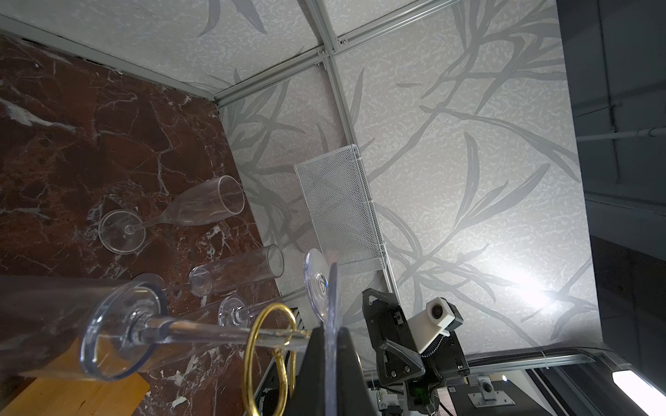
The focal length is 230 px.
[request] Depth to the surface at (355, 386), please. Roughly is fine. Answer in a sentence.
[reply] The depth is 6 cm.
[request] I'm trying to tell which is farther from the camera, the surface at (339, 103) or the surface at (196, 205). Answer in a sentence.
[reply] The farther one is the surface at (339, 103).
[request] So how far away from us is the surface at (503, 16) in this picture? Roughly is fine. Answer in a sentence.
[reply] It's roughly 61 cm from the lens.
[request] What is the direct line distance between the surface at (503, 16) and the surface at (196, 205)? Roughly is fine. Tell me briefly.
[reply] Just about 84 cm.
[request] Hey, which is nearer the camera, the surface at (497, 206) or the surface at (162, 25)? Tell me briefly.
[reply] The surface at (162, 25).
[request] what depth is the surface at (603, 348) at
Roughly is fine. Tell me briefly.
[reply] 70 cm or so.
